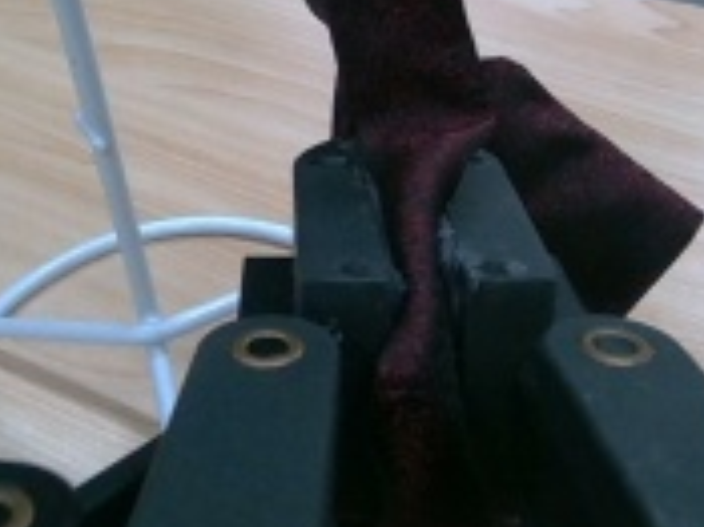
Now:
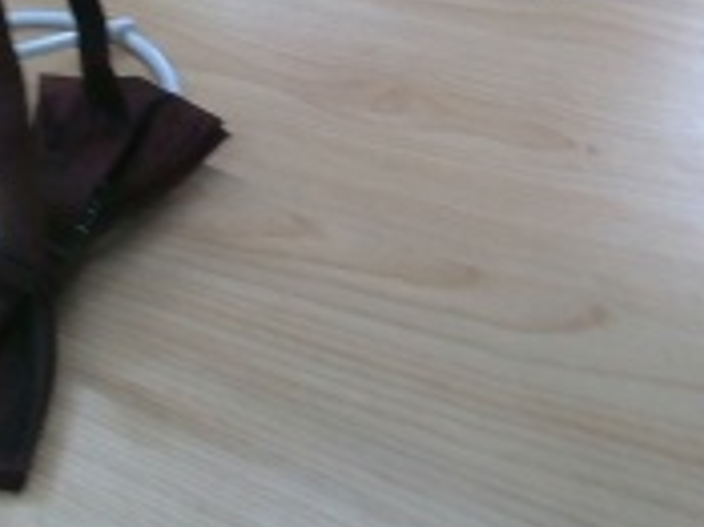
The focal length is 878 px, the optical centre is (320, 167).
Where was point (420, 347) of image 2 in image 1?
out of view
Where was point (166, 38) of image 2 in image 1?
hidden
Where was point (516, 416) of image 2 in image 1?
out of view
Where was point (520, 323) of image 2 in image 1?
out of view
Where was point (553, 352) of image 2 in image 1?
out of view
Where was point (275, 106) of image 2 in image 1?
hidden
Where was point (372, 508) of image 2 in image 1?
out of view
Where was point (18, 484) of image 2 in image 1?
out of view
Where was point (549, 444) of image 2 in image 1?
out of view
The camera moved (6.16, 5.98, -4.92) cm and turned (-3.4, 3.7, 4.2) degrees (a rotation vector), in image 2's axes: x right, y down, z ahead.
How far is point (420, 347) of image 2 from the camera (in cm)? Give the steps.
In image 1: out of view, so can't triangulate
Depth ≈ 21.8 cm
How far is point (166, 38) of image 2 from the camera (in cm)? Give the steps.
In image 1: hidden, so can't triangulate
Depth ≈ 31.7 cm
